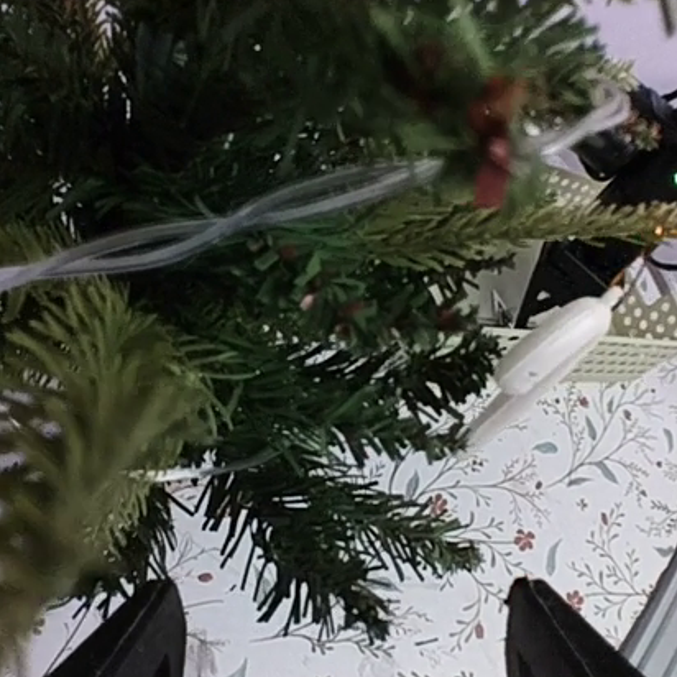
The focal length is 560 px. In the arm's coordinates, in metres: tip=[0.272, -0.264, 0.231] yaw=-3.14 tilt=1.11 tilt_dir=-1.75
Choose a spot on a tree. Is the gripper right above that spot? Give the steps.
Tree: pixel (40, 96)
Going straight down, the gripper lands at: (202, 651)
Offset right in the picture ≈ -0.081 m
Offset up in the picture ≈ 0.086 m
Picture right, in the arm's axes = (cos(yaw), sin(yaw)) = (cos(-3.14), sin(-3.14)) = (-1.000, -0.002)
Picture up, in the arm's axes = (-sin(yaw), cos(yaw)) = (0.002, -1.000)
Move = offset right · picture right + offset up · picture up = -0.081 · (-1.000, -0.002) + 0.086 · (0.002, -1.000) = (0.081, -0.086) m
Target = tip + move = (0.272, -0.264) + (0.081, -0.086) = (0.353, -0.350) m
Length of the move = √(0.081² + (-0.086)²) = 0.118 m
Lined up (within 0.02 m)? 0.118 ≥ 0.02, so no
